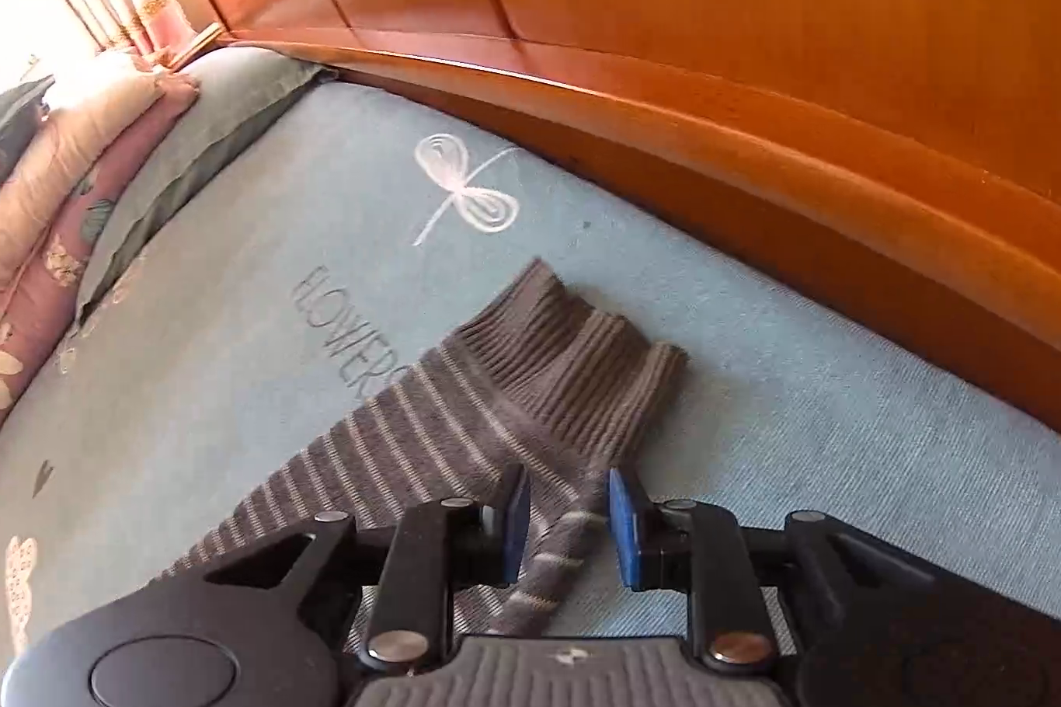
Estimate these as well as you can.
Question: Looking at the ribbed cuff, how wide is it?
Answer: around 4.8 cm

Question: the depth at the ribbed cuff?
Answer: around 20.7 cm

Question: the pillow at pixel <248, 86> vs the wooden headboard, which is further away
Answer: the pillow

